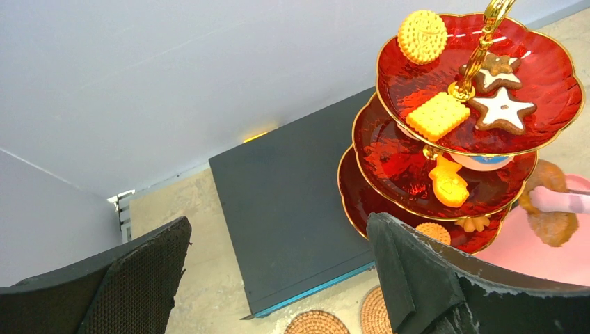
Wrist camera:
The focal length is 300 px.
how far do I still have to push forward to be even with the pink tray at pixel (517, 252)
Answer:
4.8 inches
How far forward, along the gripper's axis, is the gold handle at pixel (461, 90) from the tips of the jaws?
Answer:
5.7 inches
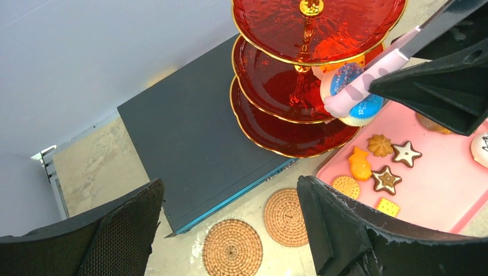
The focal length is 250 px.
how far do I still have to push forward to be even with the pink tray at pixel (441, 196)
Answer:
5.0 inches
